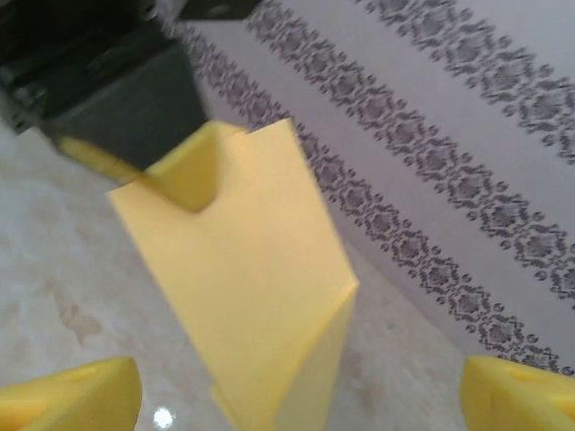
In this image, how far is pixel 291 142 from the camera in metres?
0.210

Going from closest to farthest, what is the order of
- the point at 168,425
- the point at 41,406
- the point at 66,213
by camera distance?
the point at 41,406 → the point at 168,425 → the point at 66,213

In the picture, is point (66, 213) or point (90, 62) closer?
point (90, 62)

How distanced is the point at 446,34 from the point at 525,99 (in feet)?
0.422

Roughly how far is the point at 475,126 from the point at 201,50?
51.9 centimetres

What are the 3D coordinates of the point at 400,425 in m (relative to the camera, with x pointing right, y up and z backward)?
(0.134, -0.250, -0.461)

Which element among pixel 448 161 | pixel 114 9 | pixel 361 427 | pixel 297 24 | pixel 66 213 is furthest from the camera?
pixel 297 24

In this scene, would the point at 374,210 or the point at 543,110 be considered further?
the point at 374,210

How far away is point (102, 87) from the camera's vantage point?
5.59 inches

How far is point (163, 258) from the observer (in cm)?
17.0

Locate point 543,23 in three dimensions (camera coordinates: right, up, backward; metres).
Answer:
(0.289, 0.217, -0.443)

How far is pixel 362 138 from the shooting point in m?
0.616

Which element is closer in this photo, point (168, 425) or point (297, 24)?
point (168, 425)

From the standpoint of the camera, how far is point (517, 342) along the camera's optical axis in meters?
0.545

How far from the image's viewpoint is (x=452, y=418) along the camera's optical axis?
0.506 m

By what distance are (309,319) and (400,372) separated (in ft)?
1.255

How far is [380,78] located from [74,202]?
0.439 m

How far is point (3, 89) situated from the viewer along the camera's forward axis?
0.433ft

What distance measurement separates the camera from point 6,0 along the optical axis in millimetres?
112

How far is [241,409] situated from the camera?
0.179 m

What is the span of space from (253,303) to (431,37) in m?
0.474

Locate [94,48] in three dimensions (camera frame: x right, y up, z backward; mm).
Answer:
(-66, 57, -138)

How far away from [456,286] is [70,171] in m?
0.559
